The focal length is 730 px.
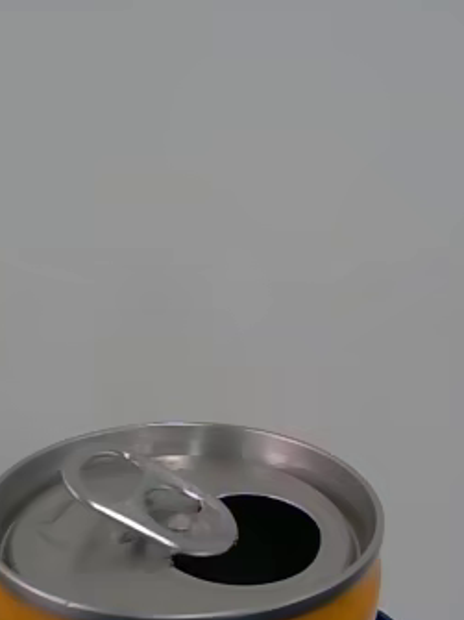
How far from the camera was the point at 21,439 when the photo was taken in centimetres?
27.8

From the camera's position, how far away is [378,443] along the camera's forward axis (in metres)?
0.287

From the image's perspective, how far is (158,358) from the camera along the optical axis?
27.3cm

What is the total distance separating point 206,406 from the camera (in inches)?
11.01
